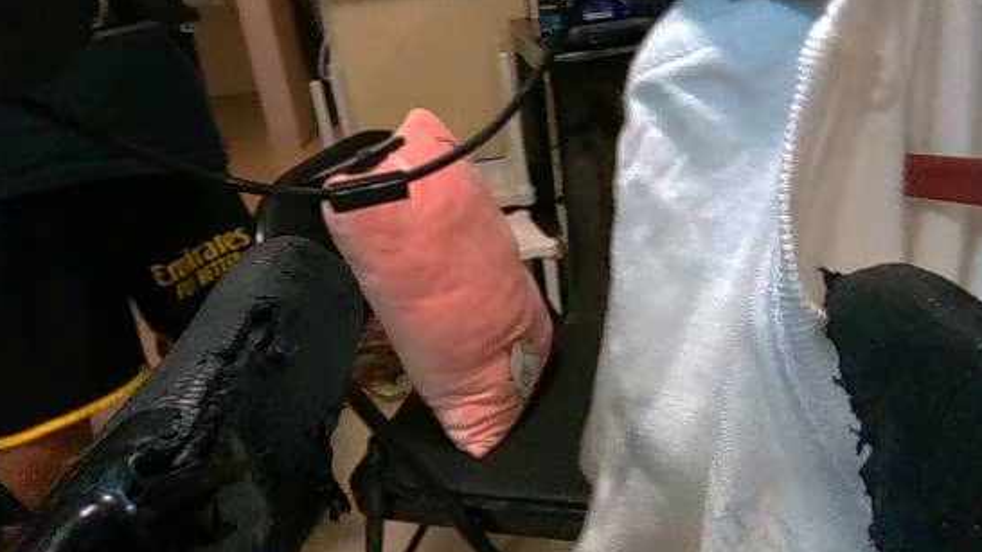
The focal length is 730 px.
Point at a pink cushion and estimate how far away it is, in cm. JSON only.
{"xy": [443, 276], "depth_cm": 81.3}
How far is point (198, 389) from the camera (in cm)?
6.4
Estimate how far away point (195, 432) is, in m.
0.06
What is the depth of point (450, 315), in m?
0.82
